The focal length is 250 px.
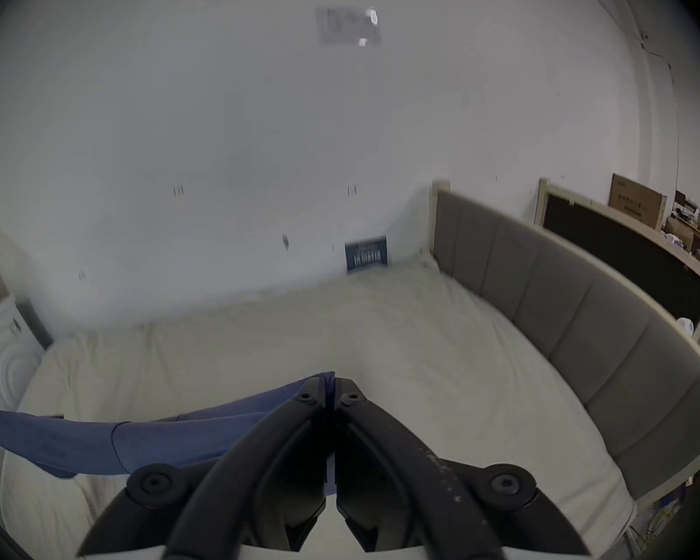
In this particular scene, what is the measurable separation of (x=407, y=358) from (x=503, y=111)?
3.811 ft

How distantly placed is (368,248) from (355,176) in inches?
11.63

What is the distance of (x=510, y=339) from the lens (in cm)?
55.6

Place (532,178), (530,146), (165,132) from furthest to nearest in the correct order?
(532,178)
(530,146)
(165,132)

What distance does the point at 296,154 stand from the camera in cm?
74.5

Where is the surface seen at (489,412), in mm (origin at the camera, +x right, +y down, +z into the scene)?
(302, 284, 432)

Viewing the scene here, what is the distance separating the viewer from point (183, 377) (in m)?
0.562

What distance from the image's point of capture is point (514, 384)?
464 millimetres

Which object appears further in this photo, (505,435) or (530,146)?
(530,146)

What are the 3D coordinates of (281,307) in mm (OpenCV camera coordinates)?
(-237, 96, 831)

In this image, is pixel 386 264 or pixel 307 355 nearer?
pixel 307 355

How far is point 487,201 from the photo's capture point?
1063 mm

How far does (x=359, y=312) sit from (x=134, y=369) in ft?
2.547

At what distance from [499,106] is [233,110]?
112.2 cm

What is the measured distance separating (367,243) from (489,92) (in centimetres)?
90.6

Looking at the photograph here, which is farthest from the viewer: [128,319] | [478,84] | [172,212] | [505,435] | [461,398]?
[128,319]

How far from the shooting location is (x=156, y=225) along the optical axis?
27.44 inches

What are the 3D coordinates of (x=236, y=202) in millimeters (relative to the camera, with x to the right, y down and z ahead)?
(-388, -265, 763)

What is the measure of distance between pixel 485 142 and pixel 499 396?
3.363ft

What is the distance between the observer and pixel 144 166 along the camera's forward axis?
0.586 meters

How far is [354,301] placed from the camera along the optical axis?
0.825 meters

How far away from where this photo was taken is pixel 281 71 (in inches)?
22.97

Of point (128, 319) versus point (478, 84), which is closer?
point (478, 84)
